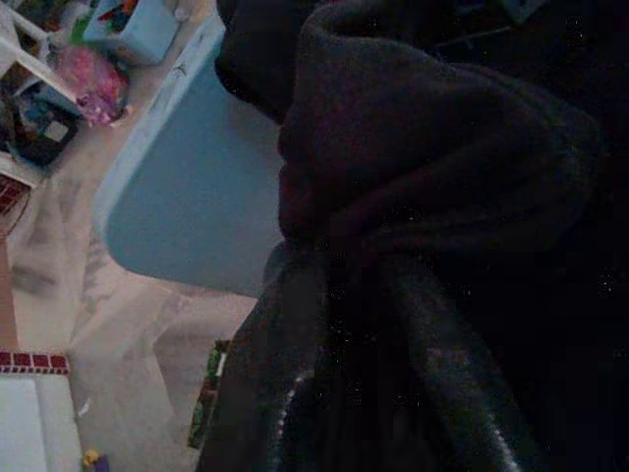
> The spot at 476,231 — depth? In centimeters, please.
The camera is 7.3 centimeters from the spot at 476,231.
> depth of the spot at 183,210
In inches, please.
Its depth is about 9.4 inches.
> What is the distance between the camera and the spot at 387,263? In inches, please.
Estimated at 2.9 inches.
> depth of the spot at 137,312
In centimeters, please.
Looks like 113.4 centimeters.
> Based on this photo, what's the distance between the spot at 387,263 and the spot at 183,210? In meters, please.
About 0.191 meters apart.
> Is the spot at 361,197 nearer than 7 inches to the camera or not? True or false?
true
